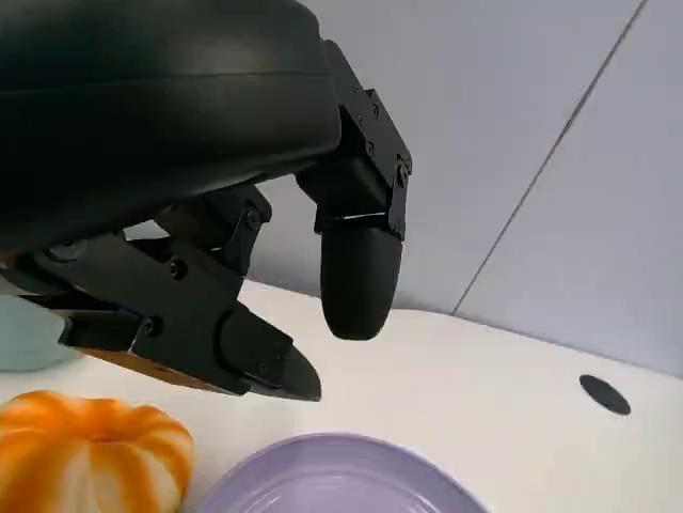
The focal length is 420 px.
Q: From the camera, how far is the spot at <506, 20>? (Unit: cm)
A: 35.2
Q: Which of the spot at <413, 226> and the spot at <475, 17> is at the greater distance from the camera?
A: spot at <413, 226>
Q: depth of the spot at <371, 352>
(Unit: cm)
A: 39.4
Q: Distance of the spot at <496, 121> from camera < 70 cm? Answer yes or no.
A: Yes
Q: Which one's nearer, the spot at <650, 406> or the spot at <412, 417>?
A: spot at <412, 417>
